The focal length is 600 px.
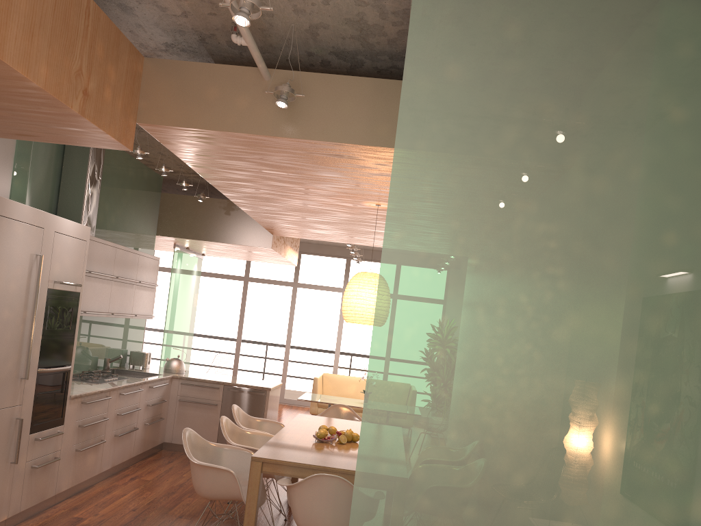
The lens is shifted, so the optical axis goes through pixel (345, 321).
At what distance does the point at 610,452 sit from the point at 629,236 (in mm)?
857

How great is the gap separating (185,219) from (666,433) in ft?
22.3

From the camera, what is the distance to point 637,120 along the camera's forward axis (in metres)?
2.40

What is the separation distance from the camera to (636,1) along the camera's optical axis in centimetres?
241

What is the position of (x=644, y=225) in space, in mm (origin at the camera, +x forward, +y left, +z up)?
(2392, -1182, 380)

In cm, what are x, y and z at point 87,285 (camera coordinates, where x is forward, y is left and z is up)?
(562, 241, 33)

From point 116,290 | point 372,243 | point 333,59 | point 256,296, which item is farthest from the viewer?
point 256,296

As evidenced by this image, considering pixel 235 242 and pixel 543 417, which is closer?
pixel 543 417

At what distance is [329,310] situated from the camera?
12.3 metres

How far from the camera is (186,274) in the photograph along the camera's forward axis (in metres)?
9.45

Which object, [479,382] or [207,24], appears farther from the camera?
[207,24]

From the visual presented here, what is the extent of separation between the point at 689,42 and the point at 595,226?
0.81 meters

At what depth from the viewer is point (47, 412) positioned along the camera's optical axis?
4626mm

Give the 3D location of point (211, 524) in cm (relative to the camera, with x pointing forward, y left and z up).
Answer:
(449, 100, -151)

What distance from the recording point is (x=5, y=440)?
13.6 ft

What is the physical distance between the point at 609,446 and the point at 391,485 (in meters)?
0.88

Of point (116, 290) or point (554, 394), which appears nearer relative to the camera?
point (554, 394)

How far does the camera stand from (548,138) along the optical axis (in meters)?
2.43

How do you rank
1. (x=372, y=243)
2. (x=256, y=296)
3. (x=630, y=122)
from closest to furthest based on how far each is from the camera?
1. (x=630, y=122)
2. (x=372, y=243)
3. (x=256, y=296)

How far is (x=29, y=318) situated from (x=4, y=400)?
59cm

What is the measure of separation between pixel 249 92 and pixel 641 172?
2251 millimetres

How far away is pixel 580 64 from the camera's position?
2421 mm

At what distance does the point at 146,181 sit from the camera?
7.51m
